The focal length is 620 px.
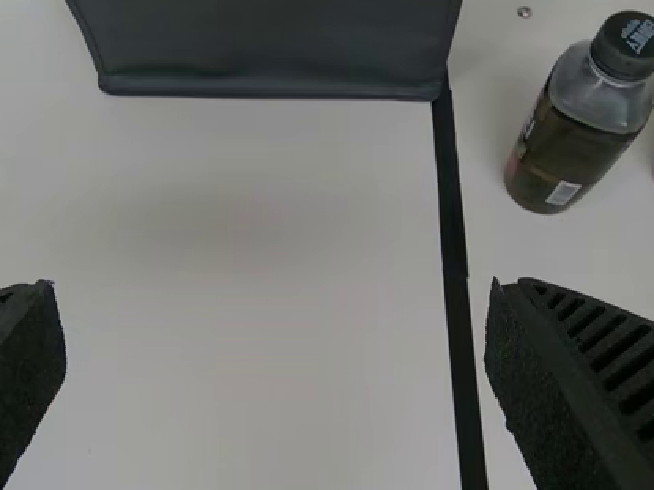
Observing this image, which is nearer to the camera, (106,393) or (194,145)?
(106,393)

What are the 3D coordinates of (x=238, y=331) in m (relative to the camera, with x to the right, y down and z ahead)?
(-0.064, 0.063, 0.450)

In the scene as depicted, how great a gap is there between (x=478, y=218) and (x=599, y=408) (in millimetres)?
429

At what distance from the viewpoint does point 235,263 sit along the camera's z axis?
0.474 meters

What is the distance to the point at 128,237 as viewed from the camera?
1.581 ft

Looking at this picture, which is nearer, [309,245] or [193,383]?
[193,383]

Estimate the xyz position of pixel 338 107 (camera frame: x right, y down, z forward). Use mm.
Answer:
(9, -119, 541)

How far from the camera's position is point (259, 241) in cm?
48.2

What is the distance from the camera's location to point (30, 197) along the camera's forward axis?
19.51 inches

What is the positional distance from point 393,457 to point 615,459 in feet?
1.193

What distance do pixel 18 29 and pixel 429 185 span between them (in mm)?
407

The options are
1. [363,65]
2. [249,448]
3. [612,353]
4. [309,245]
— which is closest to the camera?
[612,353]

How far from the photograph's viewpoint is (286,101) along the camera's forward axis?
0.543 meters

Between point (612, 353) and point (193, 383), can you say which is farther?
point (193, 383)

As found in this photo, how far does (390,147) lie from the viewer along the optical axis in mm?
524

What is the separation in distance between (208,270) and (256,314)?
51mm

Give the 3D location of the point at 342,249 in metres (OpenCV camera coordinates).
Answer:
(0.012, 0.004, 0.481)

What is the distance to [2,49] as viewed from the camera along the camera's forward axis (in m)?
0.563

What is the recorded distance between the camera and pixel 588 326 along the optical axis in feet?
0.309

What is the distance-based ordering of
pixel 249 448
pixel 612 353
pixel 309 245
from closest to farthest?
pixel 612 353 → pixel 249 448 → pixel 309 245

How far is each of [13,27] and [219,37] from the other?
23.0 cm

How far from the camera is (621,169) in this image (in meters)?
0.520

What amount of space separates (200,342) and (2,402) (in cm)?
36.3
